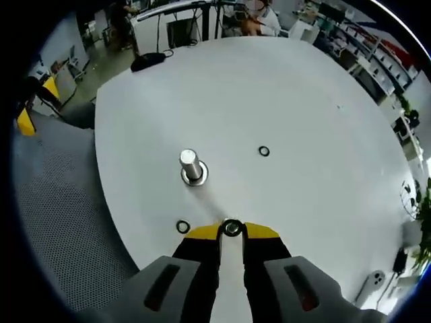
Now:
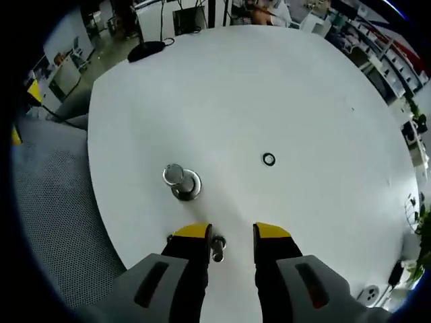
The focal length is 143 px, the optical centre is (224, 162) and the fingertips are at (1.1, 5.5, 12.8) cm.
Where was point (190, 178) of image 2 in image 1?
[198, 164]
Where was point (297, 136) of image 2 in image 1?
[287, 132]
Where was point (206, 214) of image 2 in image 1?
[212, 198]
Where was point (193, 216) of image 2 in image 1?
[201, 201]
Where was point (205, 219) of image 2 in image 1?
[211, 203]
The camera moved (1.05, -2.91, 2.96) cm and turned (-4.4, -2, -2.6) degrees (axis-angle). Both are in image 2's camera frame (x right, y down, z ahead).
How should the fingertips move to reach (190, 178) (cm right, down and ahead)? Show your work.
Same point in image 1: (198, 164)
Lens distortion: small
Without the rotation = (198, 164) rotated by (4.4, 2, 2.6) degrees = (203, 152)
Disparity in y = 152 − 178 = -26 px
Pixels from centre = 152 − 162 = -10 px
Depth = (focal length × move down − pixels from centre × move ahead) / disparity = (143 × (-2.91) − (-10) × 2.96) / (-26) = (-416.13 − (-29.6)) / (-26) = -386.53 / (-26) = 14.9 cm
Right of the camera ≈ -3.7 cm
Down from the camera ≈ 1.8 cm
Offset = (right, down, depth) − fingertips = (-3.7, 1.8, 14.9) − (1.1, 5.5, 12.8) = (-4.8, -3.7, 2.1) cm
Would the fingertips close on that exact spot? no
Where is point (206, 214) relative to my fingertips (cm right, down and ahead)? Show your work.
Same point in image 1: (212, 198)
Lens distortion: small
Without the rotation = (212, 198) rotated by (4.4, 2, 2.6) degrees = (216, 186)
Disparity in y = 186 − 214 = -28 px
Pixels from centre = 186 − 162 = 24 px
Depth = (focal length × move down − pixels from centre × move ahead) / disparity = (143 × (-2.91) − 24 × 2.96) / (-28) = (-416.13 − 71.04) / (-28) = -487.17 / (-28) = 17.4 cm
Right of the camera ≈ -2.4 cm
Down from the camera ≈ 6.7 cm
Offset = (right, down, depth) − fingertips = (-2.4, 6.7, 17.4) − (1.1, 5.5, 12.8) = (-3.5, 1.2, 4.6) cm
Would the fingertips close on that exact spot? no
